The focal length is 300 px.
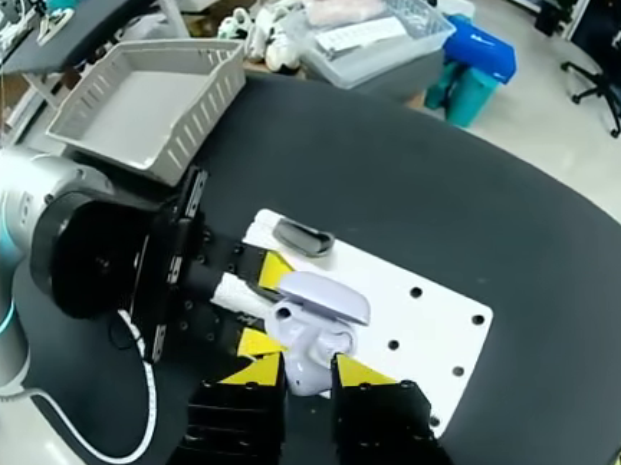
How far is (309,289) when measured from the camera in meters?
0.138

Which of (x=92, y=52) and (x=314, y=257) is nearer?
(x=314, y=257)

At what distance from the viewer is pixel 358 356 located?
291 millimetres

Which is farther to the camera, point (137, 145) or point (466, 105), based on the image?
point (466, 105)

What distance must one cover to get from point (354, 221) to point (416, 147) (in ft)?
0.459

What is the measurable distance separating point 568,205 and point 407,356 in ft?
1.093

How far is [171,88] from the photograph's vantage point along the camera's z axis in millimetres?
473

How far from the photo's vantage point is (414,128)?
390mm

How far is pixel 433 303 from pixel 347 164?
0.656 feet

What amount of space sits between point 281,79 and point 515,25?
2546 millimetres

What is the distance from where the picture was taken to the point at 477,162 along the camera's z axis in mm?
364

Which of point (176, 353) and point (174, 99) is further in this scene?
point (174, 99)

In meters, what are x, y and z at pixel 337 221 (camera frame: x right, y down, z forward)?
(0.031, -0.013, 0.353)

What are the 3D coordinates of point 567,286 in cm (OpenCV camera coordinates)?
(34.3, 6.9, 29.3)

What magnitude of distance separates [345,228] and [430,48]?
555 mm

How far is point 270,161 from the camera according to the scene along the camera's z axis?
39.1cm

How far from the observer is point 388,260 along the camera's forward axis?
13.04 inches

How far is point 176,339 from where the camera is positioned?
32.0 centimetres

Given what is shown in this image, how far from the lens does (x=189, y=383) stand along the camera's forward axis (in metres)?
0.303

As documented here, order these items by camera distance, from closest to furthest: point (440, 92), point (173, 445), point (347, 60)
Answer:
1. point (173, 445)
2. point (347, 60)
3. point (440, 92)

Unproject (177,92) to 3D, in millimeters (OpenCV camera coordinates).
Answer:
(-237, -253, 466)

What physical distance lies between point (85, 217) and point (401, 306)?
0.955 ft

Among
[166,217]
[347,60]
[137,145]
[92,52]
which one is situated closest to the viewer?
[166,217]
